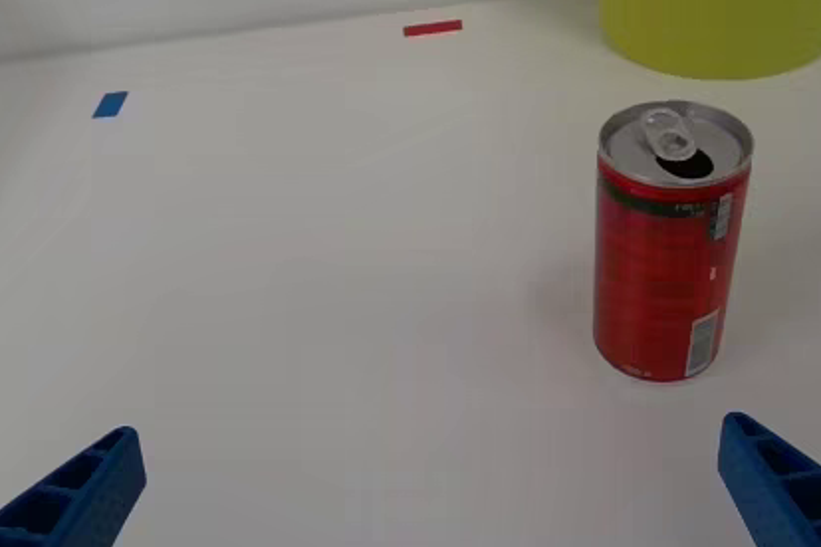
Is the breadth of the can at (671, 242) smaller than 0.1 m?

Yes

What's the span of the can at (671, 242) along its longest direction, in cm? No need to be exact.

11 cm

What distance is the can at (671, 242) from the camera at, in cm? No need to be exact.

27 cm

